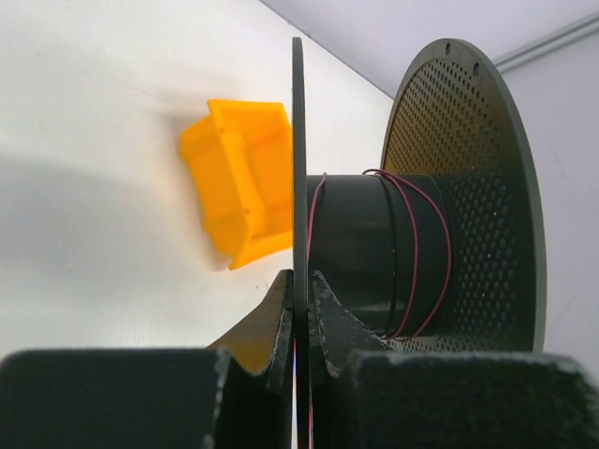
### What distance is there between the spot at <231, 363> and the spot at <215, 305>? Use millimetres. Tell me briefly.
Roughly 442 mm.

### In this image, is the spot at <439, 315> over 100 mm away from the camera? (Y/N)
Y

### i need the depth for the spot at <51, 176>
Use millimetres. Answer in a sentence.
It's roughly 369 mm from the lens.

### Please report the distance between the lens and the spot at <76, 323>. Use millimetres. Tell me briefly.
Roughly 352 mm from the viewpoint.

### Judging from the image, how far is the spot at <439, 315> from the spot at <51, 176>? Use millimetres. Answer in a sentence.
It comes to 355 mm.

